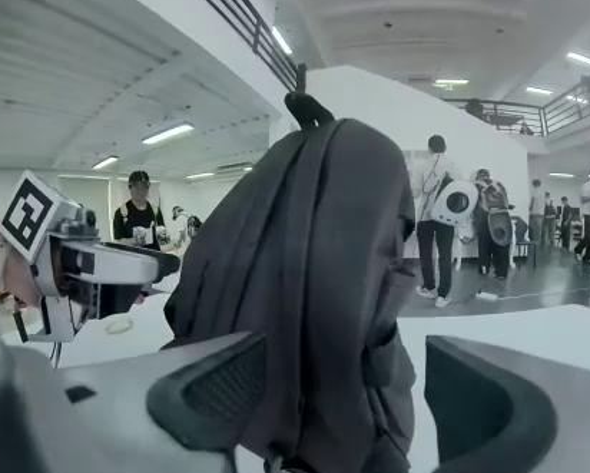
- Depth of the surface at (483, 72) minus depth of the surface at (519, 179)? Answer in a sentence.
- The gap is 99 cm.
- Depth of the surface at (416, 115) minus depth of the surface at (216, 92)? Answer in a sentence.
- The gap is 39 cm.
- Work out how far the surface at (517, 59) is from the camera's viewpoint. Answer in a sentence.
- The surface at (517, 59) sits about 228 cm away.
